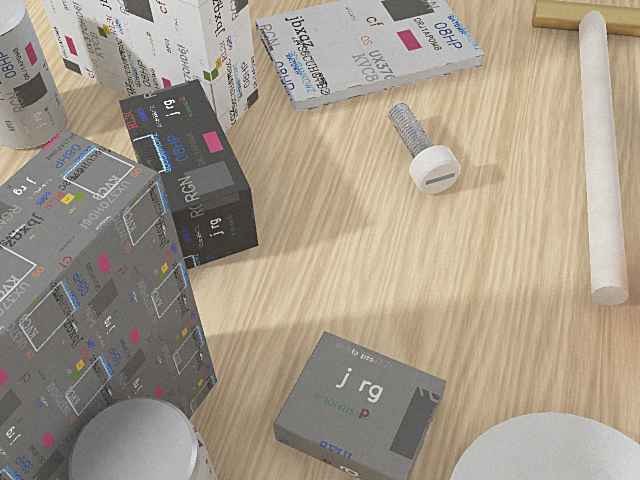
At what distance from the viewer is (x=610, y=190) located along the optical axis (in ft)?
1.919

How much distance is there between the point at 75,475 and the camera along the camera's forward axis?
1.153 ft

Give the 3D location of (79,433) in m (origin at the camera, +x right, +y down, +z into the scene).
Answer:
(-0.117, 0.094, 0.366)

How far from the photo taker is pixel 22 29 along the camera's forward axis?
58.2cm

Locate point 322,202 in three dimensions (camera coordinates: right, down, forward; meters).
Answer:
(0.002, -0.031, 0.616)

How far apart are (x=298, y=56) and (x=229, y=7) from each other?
12.9 centimetres

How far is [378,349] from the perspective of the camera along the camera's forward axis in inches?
20.94

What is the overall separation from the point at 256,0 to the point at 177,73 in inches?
7.83

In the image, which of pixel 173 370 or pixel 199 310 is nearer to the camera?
pixel 173 370

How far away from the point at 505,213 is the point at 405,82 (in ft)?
0.567

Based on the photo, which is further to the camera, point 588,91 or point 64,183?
point 588,91

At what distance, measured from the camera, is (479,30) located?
749mm

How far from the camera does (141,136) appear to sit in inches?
22.34

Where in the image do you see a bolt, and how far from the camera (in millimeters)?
(429,159), 593 millimeters

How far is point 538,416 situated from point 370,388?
0.360 feet

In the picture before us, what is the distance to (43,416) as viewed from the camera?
346 millimetres

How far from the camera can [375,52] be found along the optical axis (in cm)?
71.0

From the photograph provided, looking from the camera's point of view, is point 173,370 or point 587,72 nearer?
point 173,370
